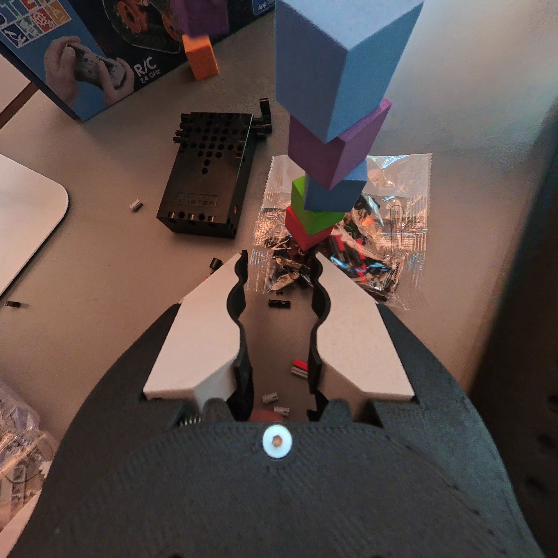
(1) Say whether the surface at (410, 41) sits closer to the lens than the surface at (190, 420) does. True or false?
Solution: False.
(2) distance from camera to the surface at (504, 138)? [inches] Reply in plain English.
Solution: Close to 7.6 inches.
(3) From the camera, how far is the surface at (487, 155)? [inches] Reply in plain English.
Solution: Maybe 7.5 inches.
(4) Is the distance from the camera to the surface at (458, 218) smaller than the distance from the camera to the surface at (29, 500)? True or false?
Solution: False.
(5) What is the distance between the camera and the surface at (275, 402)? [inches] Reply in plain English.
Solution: The surface at (275, 402) sits about 6.2 inches away.
